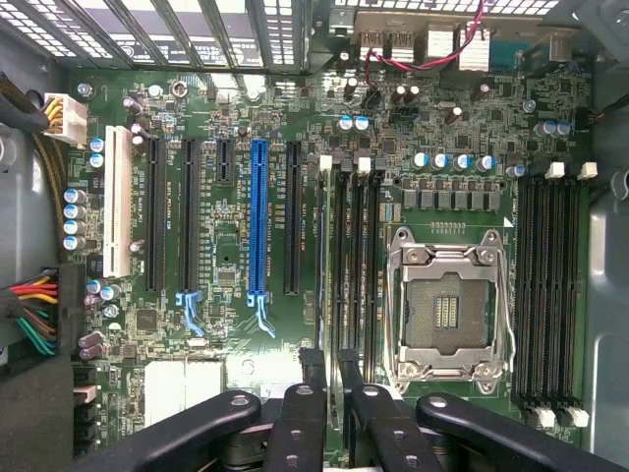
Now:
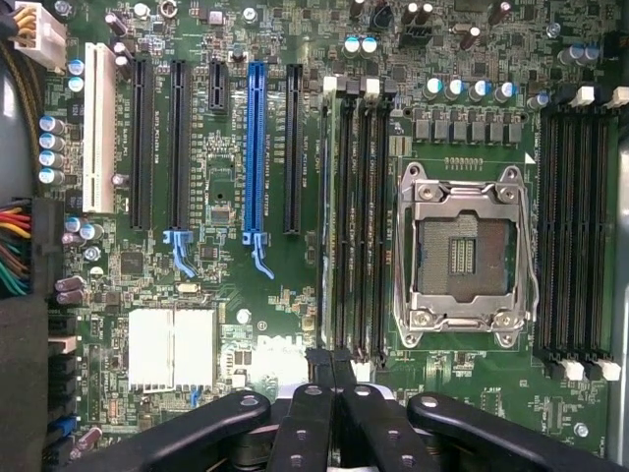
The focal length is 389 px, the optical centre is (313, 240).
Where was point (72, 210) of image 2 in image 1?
[93, 274]
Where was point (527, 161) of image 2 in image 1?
[505, 225]
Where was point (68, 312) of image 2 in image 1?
[89, 363]
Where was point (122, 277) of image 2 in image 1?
[138, 332]
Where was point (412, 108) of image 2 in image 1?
[401, 178]
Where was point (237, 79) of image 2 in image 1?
[241, 152]
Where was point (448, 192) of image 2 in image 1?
[433, 255]
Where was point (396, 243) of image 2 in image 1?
[386, 301]
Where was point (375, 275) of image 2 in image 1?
[367, 330]
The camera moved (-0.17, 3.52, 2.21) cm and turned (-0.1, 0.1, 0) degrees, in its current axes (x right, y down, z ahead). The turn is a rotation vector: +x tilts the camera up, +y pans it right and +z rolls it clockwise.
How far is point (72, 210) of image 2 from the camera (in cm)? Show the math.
Same point in image 1: (93, 274)
Lens distortion: small
Without the rotation = (93, 274) rotated by (0.1, -0.1, 0) degrees = (92, 273)
Parallax in y = 273 - 210 = 63 px
Pixels from centre = 273 - 240 = 33 px
Depth = (focal length * move down - pixels from centre * move ahead) / parallax = (389 * 3.52 - 33 * 2.21) / 63 = (1369.28 - 72.93) / 63 = 1296.35 / 63 = 20.6 cm
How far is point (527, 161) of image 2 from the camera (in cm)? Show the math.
Same point in image 1: (505, 225)
Lens distortion: small
Without the rotation = (505, 225) rotated by (0.1, -0.1, 0) degrees = (504, 224)
Parallax in y = 224 - 161 = 63 px
Pixels from centre = 224 - 240 = -16 px
Depth = (focal length * move down - pixels from centre * move ahead) / parallax = (389 * 3.52 - (-16) * 2.21) / 63 = (1369.28 - (-35.36)) / 63 = 1404.64 / 63 = 22.3 cm
